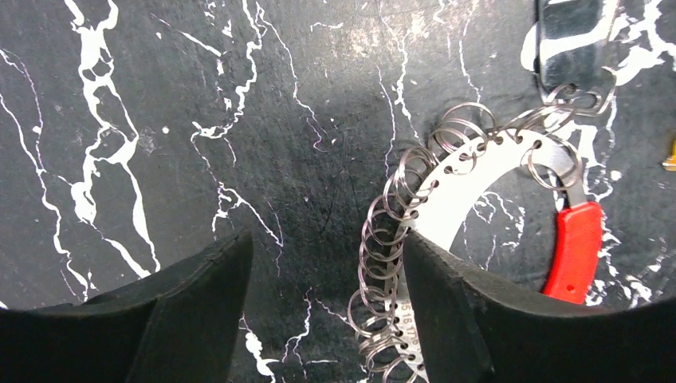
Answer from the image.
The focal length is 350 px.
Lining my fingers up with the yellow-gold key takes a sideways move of 14.6 centimetres right.
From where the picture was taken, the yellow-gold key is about 14.5 centimetres away.
